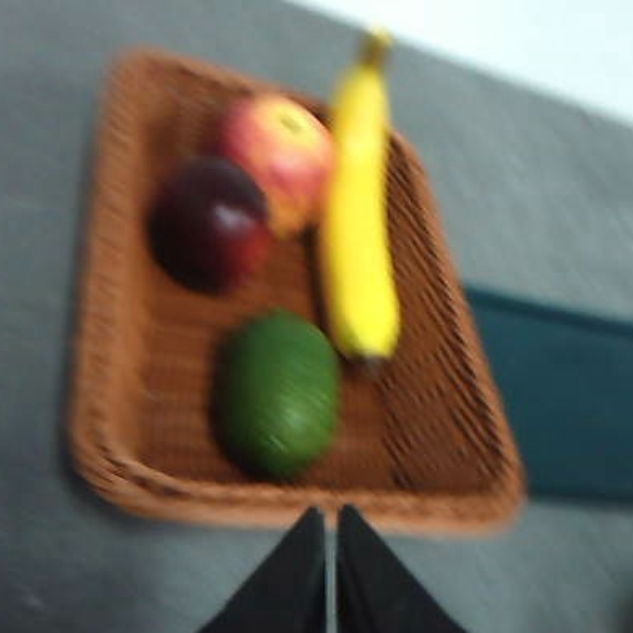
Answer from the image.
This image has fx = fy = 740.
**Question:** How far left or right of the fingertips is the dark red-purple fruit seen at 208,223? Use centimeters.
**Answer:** 6.1 centimeters left

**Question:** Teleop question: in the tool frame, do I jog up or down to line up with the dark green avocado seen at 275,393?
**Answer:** down

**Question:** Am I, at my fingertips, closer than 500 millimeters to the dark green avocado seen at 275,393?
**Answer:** yes

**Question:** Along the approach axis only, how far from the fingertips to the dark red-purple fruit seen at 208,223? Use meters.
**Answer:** 0.250 meters

